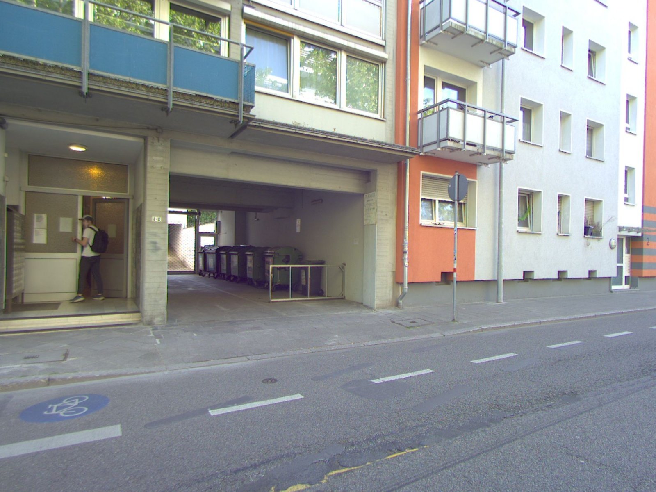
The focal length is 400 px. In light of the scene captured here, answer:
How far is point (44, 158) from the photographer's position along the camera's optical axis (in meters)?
8.78

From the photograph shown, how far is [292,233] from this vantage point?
574 inches

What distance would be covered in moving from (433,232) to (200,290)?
7.08m

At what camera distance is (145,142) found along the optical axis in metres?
7.47

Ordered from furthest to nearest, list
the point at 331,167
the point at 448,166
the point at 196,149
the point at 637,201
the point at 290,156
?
1. the point at 637,201
2. the point at 448,166
3. the point at 331,167
4. the point at 290,156
5. the point at 196,149

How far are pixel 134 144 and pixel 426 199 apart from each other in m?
7.40

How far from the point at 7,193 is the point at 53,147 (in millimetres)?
1243

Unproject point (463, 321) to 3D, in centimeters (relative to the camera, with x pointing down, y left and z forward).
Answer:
(155, -290, 864)

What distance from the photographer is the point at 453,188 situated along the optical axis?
8.91m

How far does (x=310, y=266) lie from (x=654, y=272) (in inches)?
629

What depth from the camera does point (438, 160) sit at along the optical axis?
10892mm

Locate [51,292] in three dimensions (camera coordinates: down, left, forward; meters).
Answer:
(0.96, 5.99, 8.80)

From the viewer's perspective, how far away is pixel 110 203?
9549 millimetres

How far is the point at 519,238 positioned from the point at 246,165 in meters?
8.81

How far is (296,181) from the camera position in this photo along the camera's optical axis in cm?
957

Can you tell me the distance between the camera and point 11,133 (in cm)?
752

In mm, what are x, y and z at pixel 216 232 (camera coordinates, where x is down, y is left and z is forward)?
(-696, 5935, 21526)

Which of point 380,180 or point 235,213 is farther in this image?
point 235,213

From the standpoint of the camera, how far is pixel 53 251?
882cm

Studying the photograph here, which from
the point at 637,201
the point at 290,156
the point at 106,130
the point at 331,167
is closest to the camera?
the point at 106,130

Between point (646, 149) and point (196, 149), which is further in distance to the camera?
point (646, 149)

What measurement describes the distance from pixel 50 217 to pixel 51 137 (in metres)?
1.89
